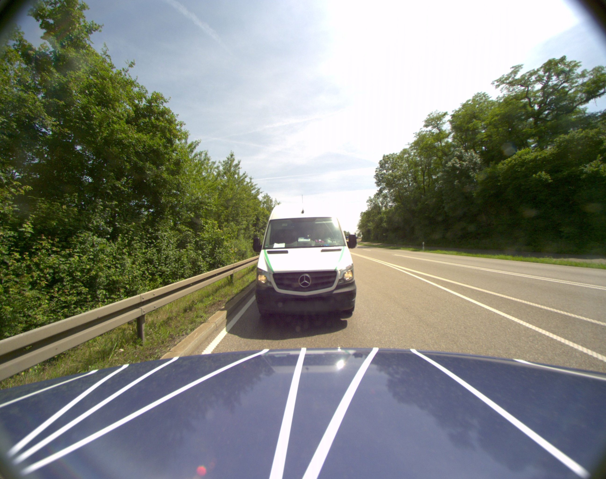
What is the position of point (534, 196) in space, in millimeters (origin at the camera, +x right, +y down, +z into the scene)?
(19316, -3827, 17841)

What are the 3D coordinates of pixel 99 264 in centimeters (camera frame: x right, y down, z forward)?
(-476, 53, 494)

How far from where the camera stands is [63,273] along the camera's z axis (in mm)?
4295

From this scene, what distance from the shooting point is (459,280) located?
315 inches

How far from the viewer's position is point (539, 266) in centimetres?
1056

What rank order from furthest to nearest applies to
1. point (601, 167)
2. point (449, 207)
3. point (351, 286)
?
1. point (449, 207)
2. point (601, 167)
3. point (351, 286)

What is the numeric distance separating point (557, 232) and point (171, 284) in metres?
27.7

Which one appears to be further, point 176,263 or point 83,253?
point 176,263

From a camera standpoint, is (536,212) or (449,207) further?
(449,207)

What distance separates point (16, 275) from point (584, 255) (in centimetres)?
2625

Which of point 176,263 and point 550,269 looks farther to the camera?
point 550,269

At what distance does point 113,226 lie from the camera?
5658 millimetres

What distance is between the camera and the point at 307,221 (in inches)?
197

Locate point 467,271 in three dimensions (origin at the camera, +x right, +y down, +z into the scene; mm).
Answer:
(7416, 1365, 9668)

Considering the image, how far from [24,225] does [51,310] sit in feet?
6.18

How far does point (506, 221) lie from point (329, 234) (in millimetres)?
24998

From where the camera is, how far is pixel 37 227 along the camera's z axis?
3.95m

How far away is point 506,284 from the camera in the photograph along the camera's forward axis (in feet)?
23.3

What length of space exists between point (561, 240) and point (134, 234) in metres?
27.2

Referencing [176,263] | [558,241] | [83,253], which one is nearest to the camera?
[83,253]

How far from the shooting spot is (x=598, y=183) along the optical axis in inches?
580

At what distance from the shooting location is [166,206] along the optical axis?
24.5 feet

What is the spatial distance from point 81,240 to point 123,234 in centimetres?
104
